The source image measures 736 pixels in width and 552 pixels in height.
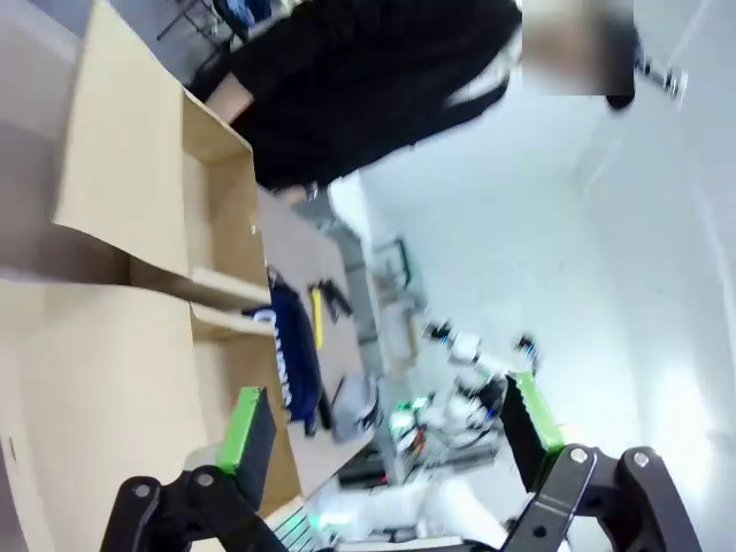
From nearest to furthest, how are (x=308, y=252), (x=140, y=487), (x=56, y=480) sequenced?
(x=140, y=487) → (x=56, y=480) → (x=308, y=252)

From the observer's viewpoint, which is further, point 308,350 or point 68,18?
point 68,18

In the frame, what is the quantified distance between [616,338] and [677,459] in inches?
45.97

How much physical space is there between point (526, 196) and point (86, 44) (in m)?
3.683

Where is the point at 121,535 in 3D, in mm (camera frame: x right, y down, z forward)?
(-56, 58, 71)

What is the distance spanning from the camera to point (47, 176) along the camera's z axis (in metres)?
0.305

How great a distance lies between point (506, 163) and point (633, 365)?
6.427ft

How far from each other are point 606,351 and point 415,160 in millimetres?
2200

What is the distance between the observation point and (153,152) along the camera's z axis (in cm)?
33.9

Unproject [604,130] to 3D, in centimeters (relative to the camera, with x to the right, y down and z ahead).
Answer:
(185.5, -118.8, 275.7)

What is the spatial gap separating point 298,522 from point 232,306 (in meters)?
0.647

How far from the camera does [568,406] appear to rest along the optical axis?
117.52 inches

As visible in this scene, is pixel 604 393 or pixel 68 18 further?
pixel 604 393

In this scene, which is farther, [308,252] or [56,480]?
[308,252]

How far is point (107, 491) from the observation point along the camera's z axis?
0.710 ft

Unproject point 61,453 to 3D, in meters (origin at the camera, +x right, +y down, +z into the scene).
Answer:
(-0.194, 0.108, 0.197)

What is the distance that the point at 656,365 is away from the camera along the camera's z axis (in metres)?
2.541

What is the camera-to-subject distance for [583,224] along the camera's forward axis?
130.92 inches

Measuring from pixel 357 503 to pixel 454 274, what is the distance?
105.22 inches

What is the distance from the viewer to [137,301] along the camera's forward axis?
30.3 centimetres

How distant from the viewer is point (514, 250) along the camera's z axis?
3.390 m

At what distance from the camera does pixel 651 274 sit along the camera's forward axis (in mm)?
2540

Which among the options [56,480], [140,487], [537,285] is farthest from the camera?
[537,285]
